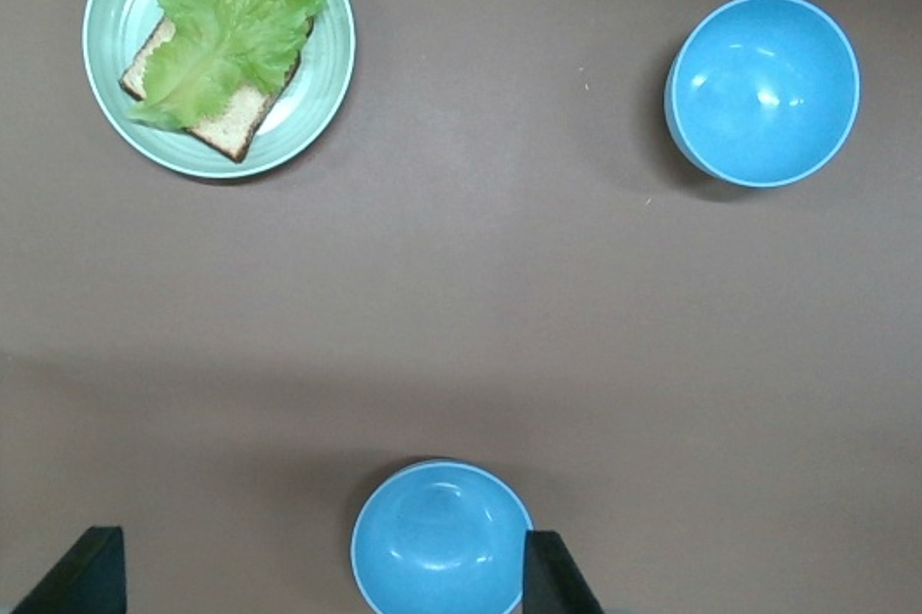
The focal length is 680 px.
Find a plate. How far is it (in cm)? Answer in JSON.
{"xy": [122, 11], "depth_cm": 49.4}
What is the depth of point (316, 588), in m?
0.546
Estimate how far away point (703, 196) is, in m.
0.523
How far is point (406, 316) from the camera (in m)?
0.528
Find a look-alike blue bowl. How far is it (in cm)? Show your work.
Location: (766, 77)
Opposite edges: (682, 50), (847, 132)
Span in the image = sqrt((847 - 682)^2 + (132 - 50)^2) = 184 px
Physical span: about 12.7 cm
Distance from the camera = focal length * physical span / span in the image = 680 * 12.7 / 184 = 46.9 cm
